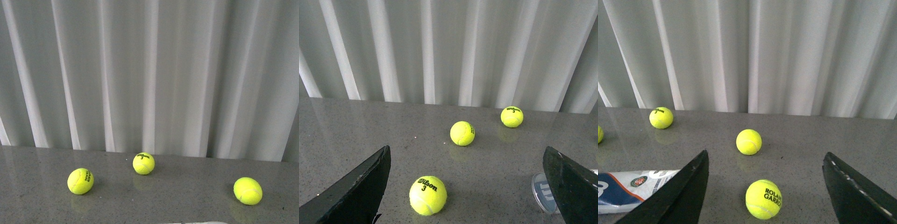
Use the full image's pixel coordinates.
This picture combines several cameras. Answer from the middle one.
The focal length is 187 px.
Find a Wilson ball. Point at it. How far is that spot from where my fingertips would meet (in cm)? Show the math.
Where the fingertips would meet: at (464, 153), depth ~ 10.2 cm
Wilson ball: at (428, 195), depth ~ 31.9 cm
Ahead = object depth - fingertip depth = 31.9 - 10.2 = 21.7 cm
Right of the fingertips ~ -4.3 cm
Down from the fingertips ~ 11.7 cm
Straight-line distance = sqrt(ahead**2 + right**2 + down**2) = sqrt(21.7**2 + (-4.3)**2 + 11.7**2) = 25.0 cm
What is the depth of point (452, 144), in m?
0.524
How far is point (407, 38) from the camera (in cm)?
61.8
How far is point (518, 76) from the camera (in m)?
0.642
